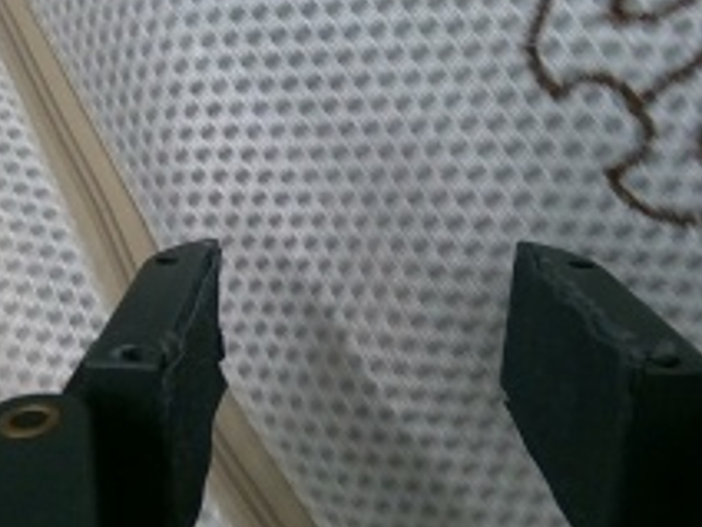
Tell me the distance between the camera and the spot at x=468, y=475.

0.124 metres.

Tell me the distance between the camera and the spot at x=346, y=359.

0.133 metres.

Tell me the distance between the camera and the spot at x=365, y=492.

0.131 metres.

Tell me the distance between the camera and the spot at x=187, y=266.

0.092 metres.

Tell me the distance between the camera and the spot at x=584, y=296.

0.088 metres.

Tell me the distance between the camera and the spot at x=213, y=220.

0.137 metres.

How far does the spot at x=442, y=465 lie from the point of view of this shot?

0.126 metres.

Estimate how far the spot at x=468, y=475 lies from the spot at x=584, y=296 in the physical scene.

0.049 metres.

